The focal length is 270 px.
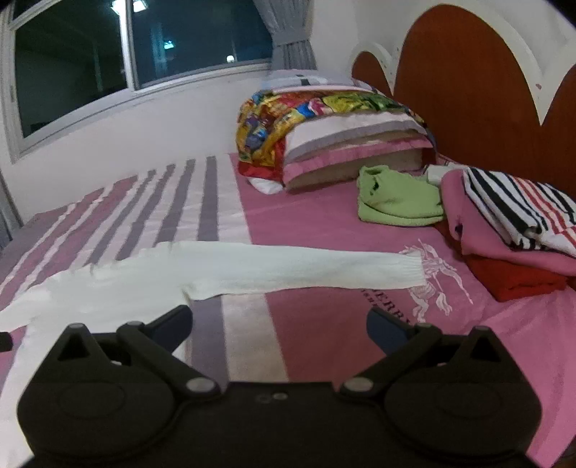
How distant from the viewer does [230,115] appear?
48.42 inches

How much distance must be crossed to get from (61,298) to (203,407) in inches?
23.06

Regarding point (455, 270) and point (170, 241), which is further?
point (170, 241)

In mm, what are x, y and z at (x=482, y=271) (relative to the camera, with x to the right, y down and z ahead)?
(319, 42, 339)

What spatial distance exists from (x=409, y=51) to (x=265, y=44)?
79.9cm

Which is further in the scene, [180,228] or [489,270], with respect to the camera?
[180,228]

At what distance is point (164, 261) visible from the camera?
19.18 inches

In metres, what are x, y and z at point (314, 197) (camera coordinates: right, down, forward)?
(0.080, -0.122, 0.679)

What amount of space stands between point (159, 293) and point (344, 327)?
11.80 inches

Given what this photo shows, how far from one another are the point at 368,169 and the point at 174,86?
1084 mm

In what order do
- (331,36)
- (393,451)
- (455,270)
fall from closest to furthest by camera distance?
(393,451)
(455,270)
(331,36)

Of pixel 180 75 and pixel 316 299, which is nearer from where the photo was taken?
pixel 316 299

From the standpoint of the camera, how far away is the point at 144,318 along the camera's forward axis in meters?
0.36

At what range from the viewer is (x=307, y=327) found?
1.085 ft

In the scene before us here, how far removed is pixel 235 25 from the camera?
3.482 feet

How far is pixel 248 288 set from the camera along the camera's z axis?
1.335 ft

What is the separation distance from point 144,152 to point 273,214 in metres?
1.00

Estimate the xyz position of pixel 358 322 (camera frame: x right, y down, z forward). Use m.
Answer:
(0.097, 0.100, 0.327)

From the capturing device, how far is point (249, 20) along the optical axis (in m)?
1.06

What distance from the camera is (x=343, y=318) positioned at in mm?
335

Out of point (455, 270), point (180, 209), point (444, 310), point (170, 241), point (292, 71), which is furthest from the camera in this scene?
point (292, 71)

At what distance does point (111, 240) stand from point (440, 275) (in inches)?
30.01

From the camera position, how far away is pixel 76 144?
1.05 metres
